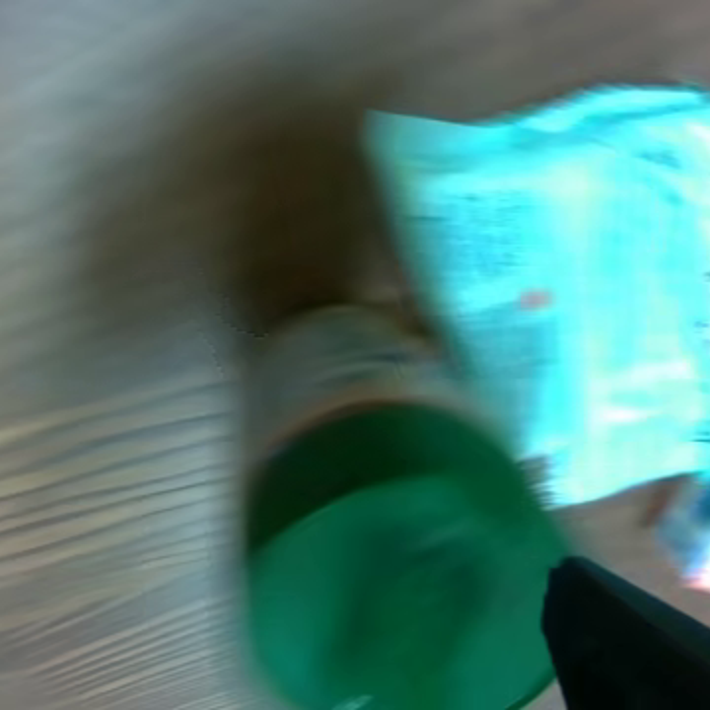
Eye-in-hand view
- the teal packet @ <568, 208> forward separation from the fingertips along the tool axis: 3.2 in
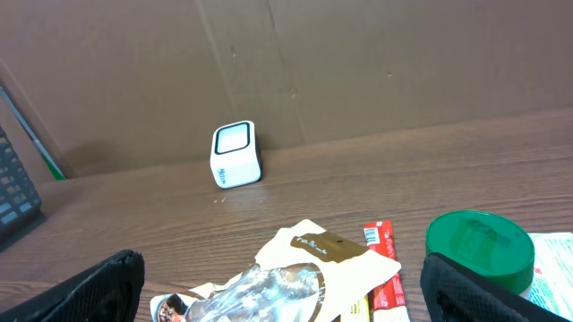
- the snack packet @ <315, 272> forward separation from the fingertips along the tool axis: 5.6 in
